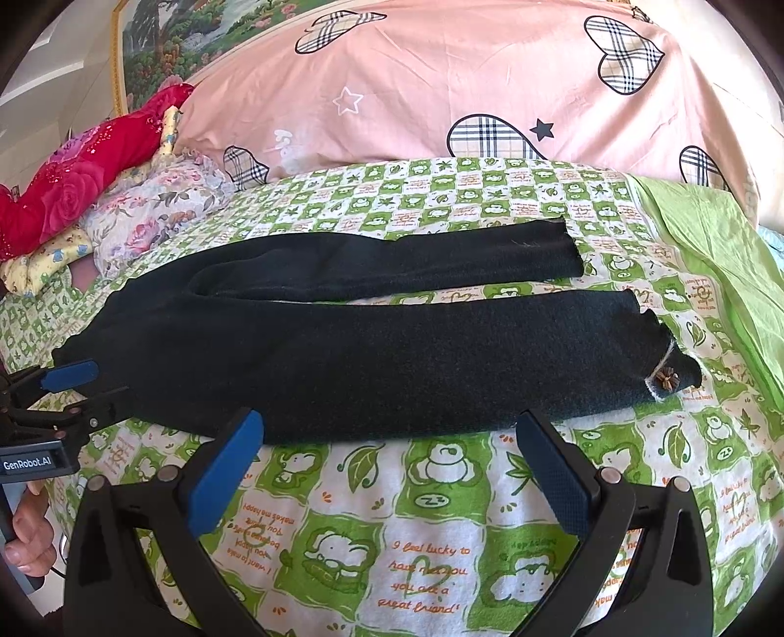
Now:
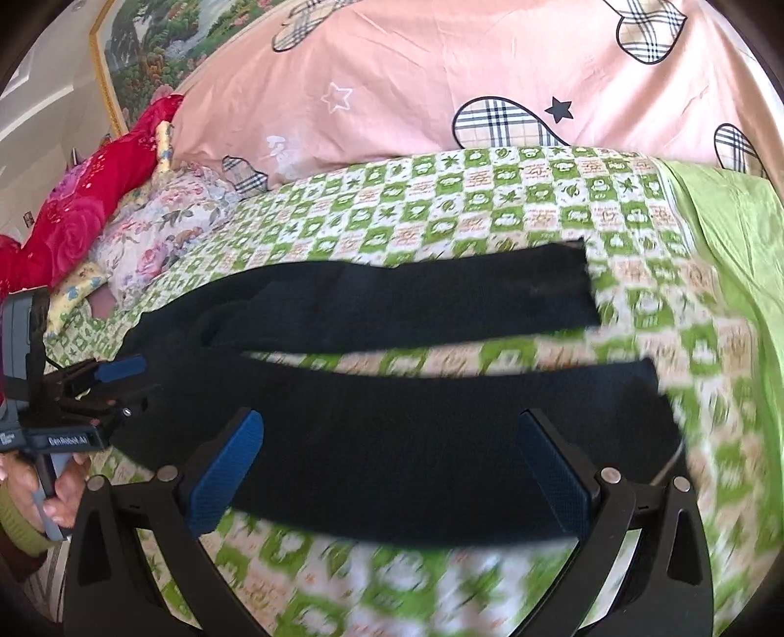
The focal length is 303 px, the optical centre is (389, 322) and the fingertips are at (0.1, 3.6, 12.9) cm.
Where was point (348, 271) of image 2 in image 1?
[352, 239]
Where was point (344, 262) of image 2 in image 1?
[348, 234]
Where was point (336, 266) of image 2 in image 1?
[341, 236]
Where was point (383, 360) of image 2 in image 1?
[392, 300]
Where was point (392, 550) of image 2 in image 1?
[429, 441]
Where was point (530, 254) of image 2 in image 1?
[519, 226]
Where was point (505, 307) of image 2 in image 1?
[501, 258]
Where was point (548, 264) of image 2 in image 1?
[534, 233]
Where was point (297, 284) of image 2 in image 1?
[302, 247]
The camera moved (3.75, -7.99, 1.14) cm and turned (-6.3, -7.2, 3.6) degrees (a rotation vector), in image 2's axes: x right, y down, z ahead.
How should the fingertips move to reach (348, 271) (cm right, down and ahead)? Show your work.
Same point in image 1: (352, 239)
Lens distortion: small
Without the rotation = (352, 239) rotated by (6.3, 7.2, -3.6) degrees = (383, 204)
Parallax in y = 204 − 271 = -67 px
Pixels from centre = 204 − 322 = -118 px
Depth = (focal length × move down − pixels from centre × move ahead) / parallax = (303 × (-7.99) − (-118) × 1.14) / (-67) = (-2420.97 − (-134.52)) / (-67) = -2286.45 / (-67) = 34.1 cm
Right of the camera = (x − centre x) × depth / focal length = (348 − 389) × 34.1 / 303 = -4.6 cm
Down from the camera = (y − centre y) × depth / focal length = (271 − 322) × 34.1 / 303 = -5.7 cm
From the fingertips = (right, down, depth) − fingertips = (-4.6, -5.7, 34.1) − (0.1, 3.6, 12.9) = (-4.7, -9.3, 21.2) cm
Between the fingers? no
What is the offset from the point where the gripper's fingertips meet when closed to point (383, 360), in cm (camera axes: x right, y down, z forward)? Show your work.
Same point in image 1: (392, 300)
Lens distortion: small
Without the rotation = (392, 300) rotated by (6.3, 7.2, -3.6) degrees = (428, 264)
Parallax in y = 264 − 360 = -96 px
Pixels from centre = 264 − 322 = -58 px
Depth = (focal length × move down − pixels from centre × move ahead) / parallax = (303 × (-7.99) − (-58) × 1.14) / (-96) = (-2420.97 − (-66.12)) / (-96) = -2354.85 / (-96) = 24.5 cm
Right of the camera = (x − centre x) × depth / focal length = (383 − 389) × 24.5 / 303 = -0.5 cm
Down from the camera = (y − centre y) × depth / focal length = (360 − 322) × 24.5 / 303 = 3.1 cm
From the fingertips = (right, down, depth) − fingertips = (-0.5, 3.1, 24.5) − (0.1, 3.6, 12.9) = (-0.6, -0.5, 11.6) cm
Between the fingers? no
